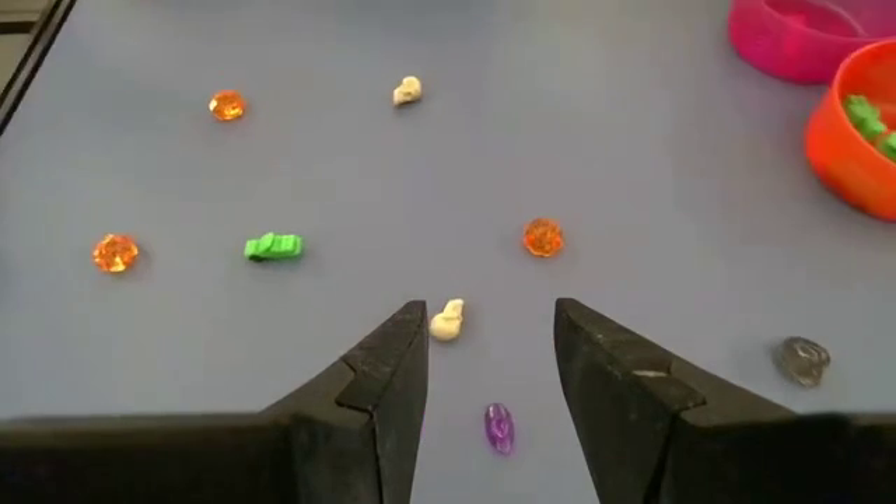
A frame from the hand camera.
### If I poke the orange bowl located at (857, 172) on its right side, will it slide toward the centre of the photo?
Yes.

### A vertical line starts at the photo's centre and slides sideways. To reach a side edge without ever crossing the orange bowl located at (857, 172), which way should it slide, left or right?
Left.

